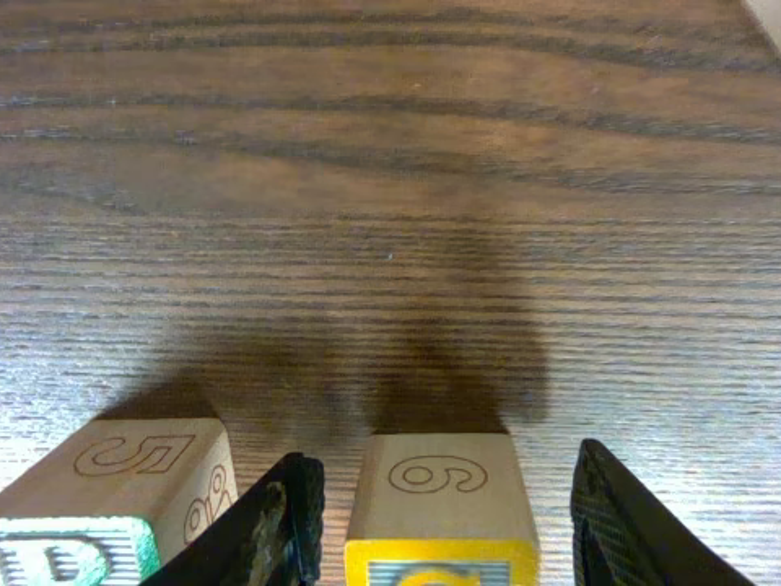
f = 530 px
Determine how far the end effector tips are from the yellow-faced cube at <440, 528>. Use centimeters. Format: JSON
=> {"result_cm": 1.6}
